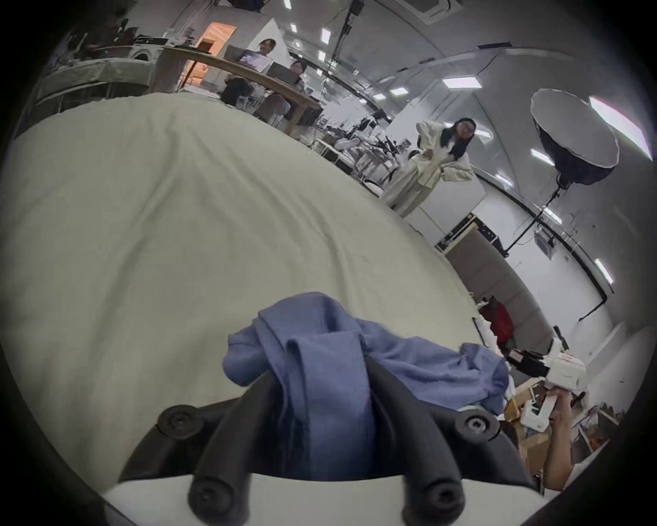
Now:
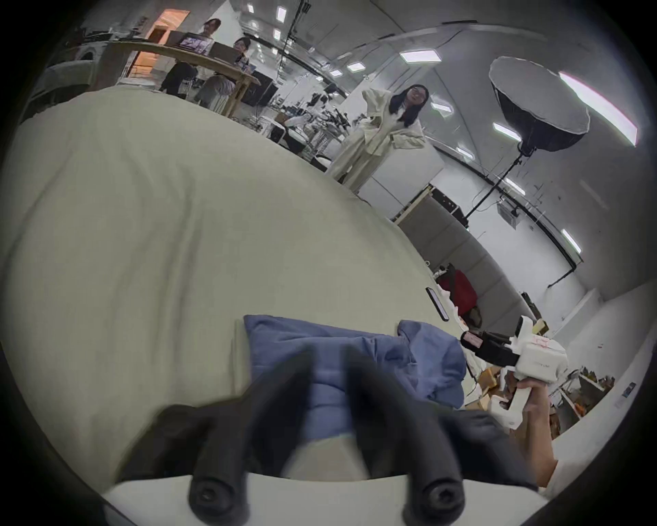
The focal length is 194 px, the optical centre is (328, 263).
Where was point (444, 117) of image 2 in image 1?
[484, 143]
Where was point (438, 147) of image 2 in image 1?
[479, 175]
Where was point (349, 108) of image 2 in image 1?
[395, 134]
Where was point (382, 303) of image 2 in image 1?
[449, 328]
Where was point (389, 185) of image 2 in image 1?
[433, 213]
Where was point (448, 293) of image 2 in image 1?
[489, 323]
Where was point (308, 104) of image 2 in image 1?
[356, 128]
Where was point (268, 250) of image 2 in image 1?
[384, 281]
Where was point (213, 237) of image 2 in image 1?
[353, 268]
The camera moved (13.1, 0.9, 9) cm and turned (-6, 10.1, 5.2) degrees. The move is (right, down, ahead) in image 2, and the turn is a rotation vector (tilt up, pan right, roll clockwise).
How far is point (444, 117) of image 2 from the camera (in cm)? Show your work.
In image 1: (484, 143)
Lens distortion: too large to triangulate
Depth ~ 525.9 cm
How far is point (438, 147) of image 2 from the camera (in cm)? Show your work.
In image 1: (479, 175)
Lens distortion: too large to triangulate
Depth ~ 656.4 cm
